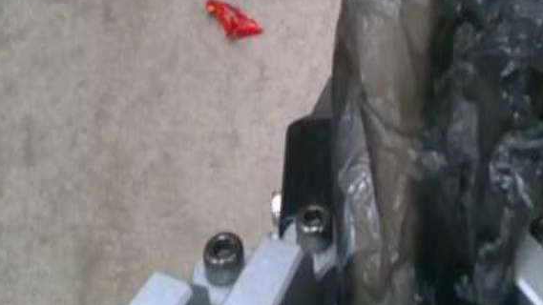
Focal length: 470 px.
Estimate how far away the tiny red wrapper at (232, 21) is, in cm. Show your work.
Actual span ~ 7.6 cm
Opposite edges: (206, 2), (250, 35)
Span in the image = sqrt((250 - 206)**2 + (35 - 2)**2) = 55 px
Depth = focal length * actual span / span in the image = 470 * 7.6 / 55 = 64.9 cm
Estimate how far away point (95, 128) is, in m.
0.578
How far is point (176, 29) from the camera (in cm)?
65.4
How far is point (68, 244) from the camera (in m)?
0.511
